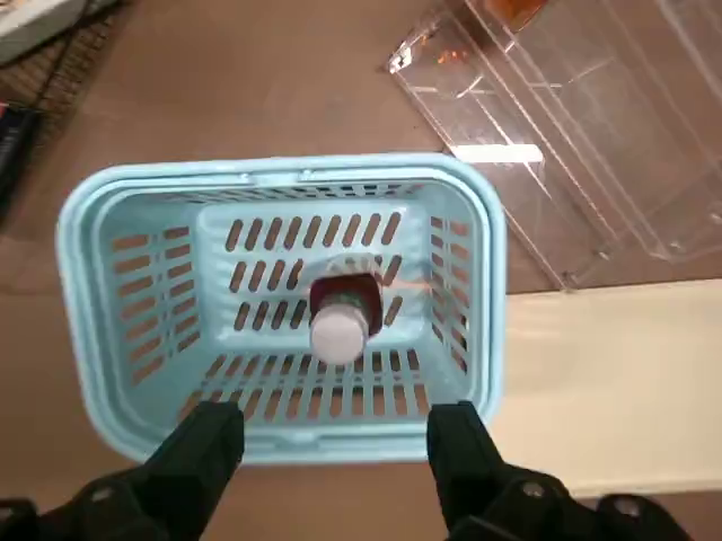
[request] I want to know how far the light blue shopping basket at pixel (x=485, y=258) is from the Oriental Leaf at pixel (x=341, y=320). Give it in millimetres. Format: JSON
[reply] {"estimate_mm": 113}
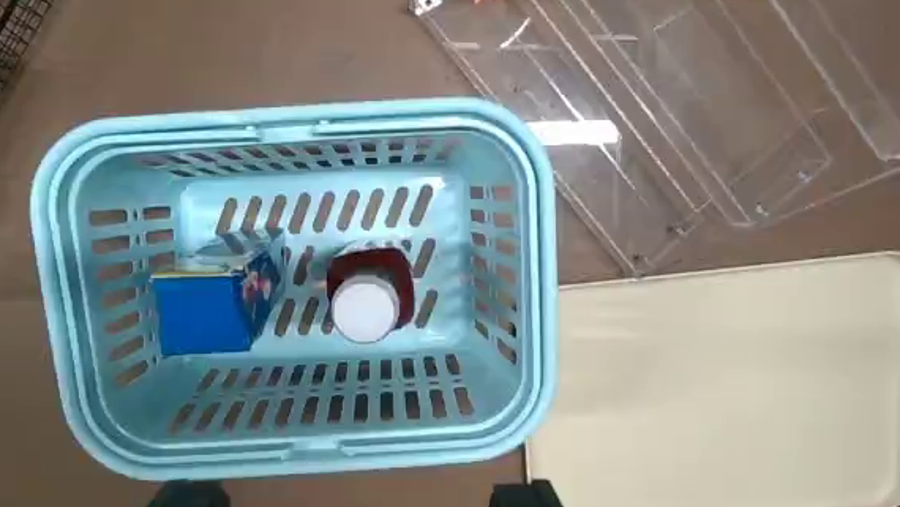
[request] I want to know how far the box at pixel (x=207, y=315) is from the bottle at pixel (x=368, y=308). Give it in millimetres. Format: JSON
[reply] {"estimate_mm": 101}
